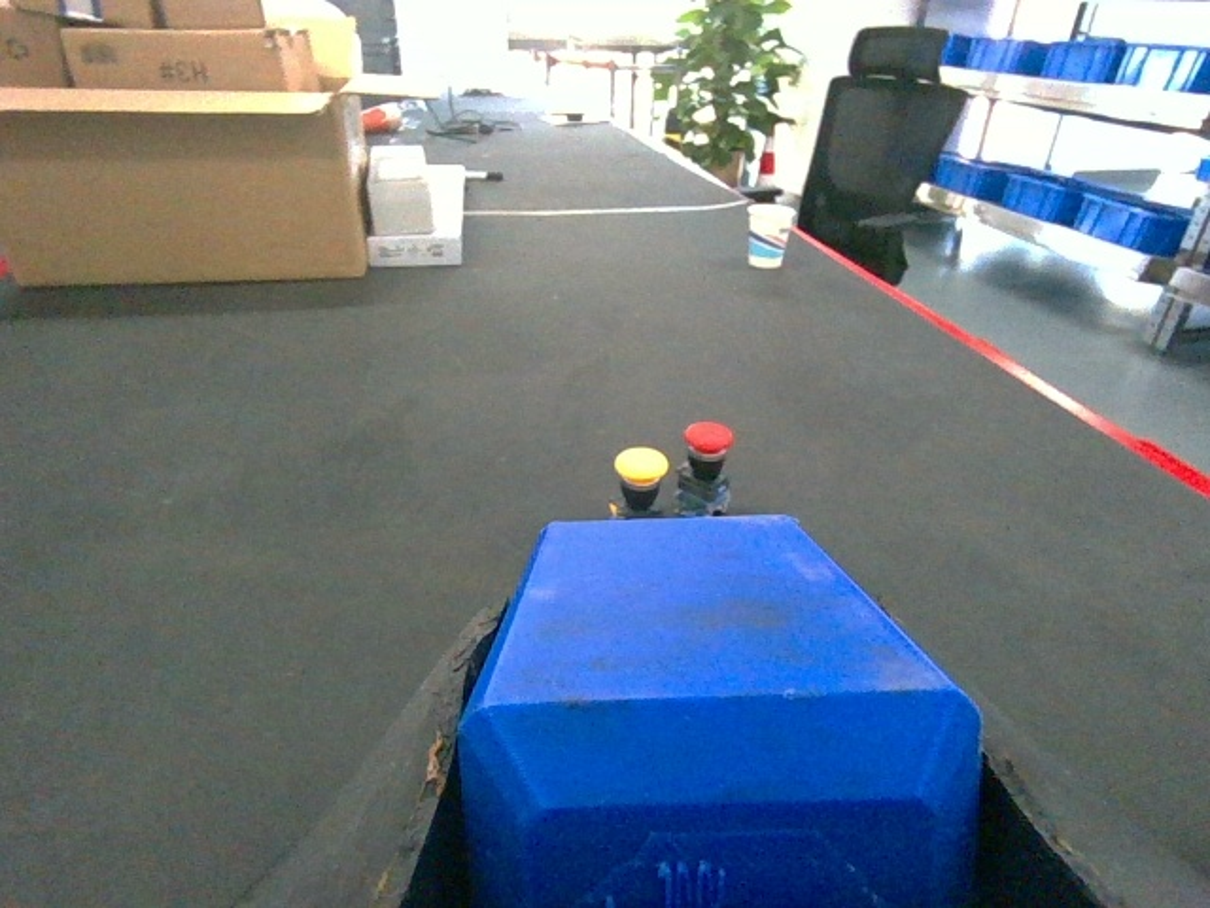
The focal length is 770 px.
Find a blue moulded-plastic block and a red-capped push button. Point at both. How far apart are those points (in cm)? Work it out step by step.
Blue moulded-plastic block: pixel (715, 729), depth ≈ 6.5 cm
Red-capped push button: pixel (708, 460), depth ≈ 59.9 cm
Gap in the image plane ≈ 6.7 cm
Depth gap = 59.9 - 6.5 = 53.4 cm
Total distance = √(gap in the image plane² + depth gap²) = √(6.7² + 53.4²) = 53.8 cm
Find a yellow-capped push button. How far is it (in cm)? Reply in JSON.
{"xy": [643, 479], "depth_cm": 55.5}
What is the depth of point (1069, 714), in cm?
47.8
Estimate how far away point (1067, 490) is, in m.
0.705
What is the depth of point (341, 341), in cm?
93.4
